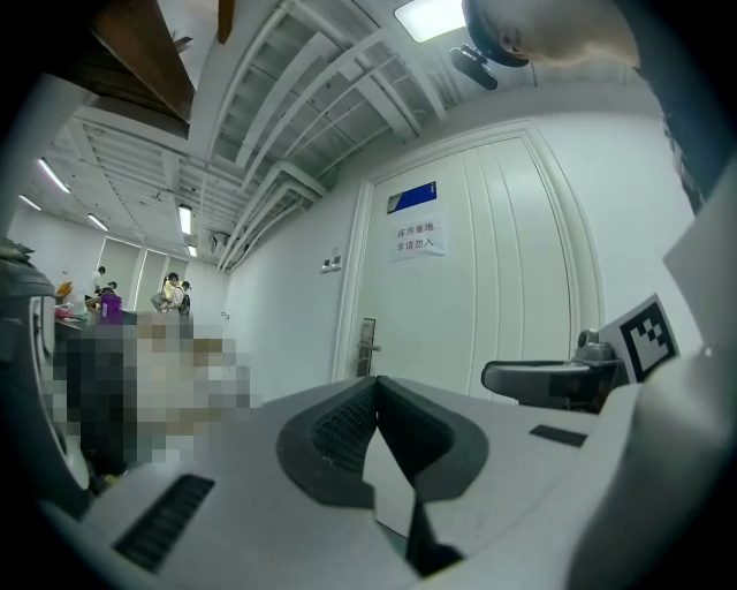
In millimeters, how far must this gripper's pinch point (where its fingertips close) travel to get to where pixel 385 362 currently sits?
665

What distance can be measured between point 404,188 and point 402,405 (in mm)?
1026

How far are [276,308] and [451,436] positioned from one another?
5.944 feet

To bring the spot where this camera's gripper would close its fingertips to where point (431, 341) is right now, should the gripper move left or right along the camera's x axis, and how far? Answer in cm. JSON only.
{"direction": "right", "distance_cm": 21.5}

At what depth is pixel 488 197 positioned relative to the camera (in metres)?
0.573

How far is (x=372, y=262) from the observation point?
904mm

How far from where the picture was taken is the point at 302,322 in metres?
1.217

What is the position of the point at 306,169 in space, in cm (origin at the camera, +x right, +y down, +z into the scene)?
(-60.4, -114.8, 135.9)

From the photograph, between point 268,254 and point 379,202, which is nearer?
point 379,202

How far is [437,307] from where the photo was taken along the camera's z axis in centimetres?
63.7

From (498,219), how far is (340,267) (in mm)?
852

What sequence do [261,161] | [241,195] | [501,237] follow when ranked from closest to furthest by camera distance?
1. [501,237]
2. [261,161]
3. [241,195]

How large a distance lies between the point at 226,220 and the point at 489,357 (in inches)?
146.43

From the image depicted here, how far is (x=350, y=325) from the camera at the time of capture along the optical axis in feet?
2.931

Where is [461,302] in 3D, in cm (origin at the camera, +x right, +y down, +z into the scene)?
(32.0, 3.3, 58.3)

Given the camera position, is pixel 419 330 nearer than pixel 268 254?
Yes

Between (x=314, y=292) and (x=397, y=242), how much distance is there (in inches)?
27.00

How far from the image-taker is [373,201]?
1.011 metres

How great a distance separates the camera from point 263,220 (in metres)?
2.082

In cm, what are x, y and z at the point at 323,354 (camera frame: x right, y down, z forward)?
(-29.4, 36.7, 99.0)

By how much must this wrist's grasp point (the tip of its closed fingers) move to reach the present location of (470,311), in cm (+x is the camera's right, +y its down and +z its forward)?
(33.4, 1.0, 44.6)

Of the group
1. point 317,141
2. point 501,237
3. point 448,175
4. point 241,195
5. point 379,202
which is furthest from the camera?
point 241,195

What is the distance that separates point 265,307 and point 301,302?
33.31 inches

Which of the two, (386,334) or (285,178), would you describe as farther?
(285,178)

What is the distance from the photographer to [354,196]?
1.156m

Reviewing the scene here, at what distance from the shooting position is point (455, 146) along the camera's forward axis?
695 millimetres

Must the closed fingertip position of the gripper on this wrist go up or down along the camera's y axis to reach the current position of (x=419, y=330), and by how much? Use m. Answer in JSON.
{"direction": "down", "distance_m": 0.091}
